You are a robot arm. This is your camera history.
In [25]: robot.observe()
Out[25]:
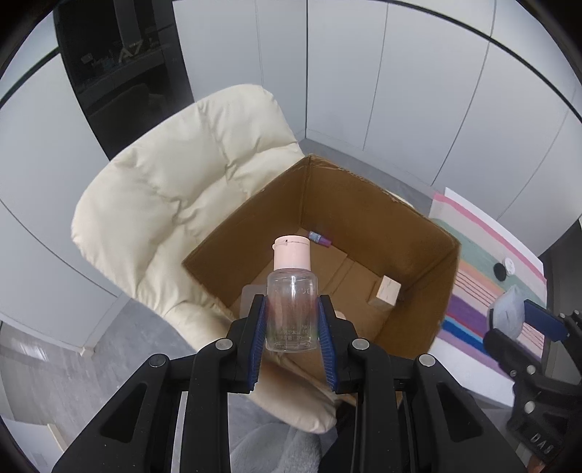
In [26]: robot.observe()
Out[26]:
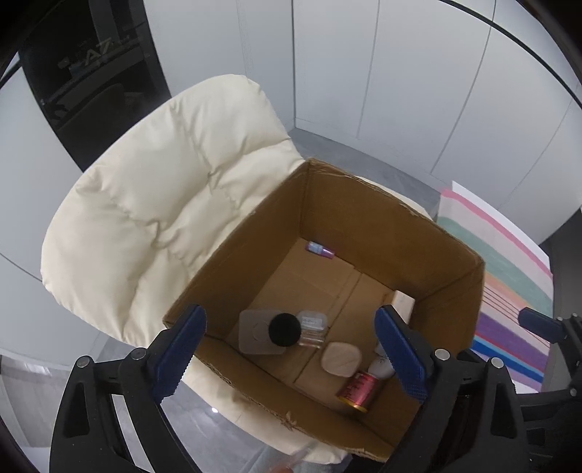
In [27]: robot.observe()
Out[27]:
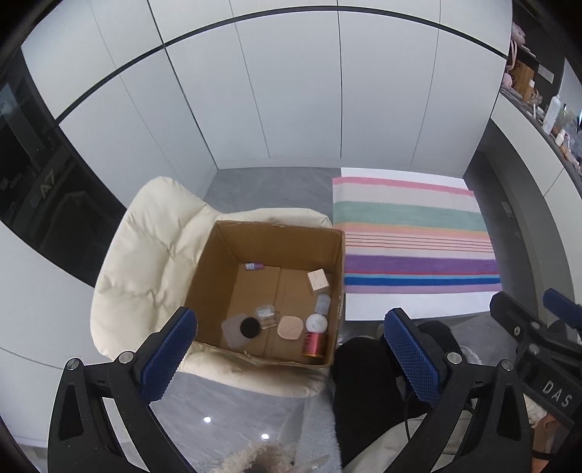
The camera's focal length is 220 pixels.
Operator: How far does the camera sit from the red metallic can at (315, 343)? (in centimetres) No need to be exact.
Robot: About 50 cm from the camera.
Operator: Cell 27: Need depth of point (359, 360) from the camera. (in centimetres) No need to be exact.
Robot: Depth: 42 cm.
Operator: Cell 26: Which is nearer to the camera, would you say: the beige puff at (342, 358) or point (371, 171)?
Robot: The beige puff at (342, 358), I think.
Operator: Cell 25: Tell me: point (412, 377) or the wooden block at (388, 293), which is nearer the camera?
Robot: Point (412, 377).
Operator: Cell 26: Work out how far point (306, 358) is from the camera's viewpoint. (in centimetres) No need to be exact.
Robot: 36 cm, roughly.
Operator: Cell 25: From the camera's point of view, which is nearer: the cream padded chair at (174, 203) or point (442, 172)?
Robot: The cream padded chair at (174, 203) is closer.
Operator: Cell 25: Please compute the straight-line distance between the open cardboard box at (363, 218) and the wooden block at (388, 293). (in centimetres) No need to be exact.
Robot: Around 15 cm.
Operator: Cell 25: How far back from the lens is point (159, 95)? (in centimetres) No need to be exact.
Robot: 58 cm or so.
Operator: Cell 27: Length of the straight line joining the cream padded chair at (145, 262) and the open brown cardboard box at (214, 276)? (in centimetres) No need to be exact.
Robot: Roughly 19 cm in a straight line.
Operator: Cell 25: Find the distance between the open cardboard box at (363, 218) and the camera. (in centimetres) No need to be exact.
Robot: Somewhere near 38 cm.
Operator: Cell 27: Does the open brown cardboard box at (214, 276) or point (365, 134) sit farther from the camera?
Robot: Point (365, 134) is more distant.
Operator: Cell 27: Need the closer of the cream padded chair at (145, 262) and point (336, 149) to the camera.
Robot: The cream padded chair at (145, 262) is closer.
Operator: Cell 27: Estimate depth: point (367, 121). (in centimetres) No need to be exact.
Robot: Depth: 104 cm.
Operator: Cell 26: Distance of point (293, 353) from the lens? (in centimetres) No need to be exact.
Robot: That's 36 cm.
